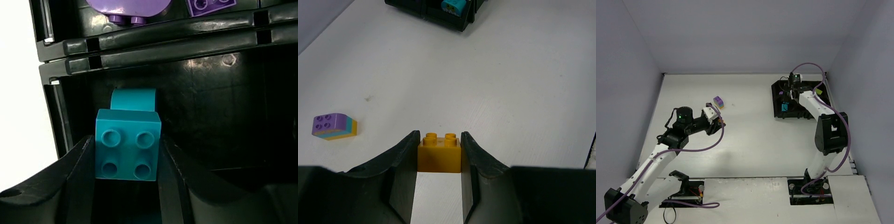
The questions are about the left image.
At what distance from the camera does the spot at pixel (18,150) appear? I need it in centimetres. 24.6
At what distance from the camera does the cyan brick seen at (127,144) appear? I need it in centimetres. 13.7
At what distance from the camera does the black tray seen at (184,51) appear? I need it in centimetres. 14.7
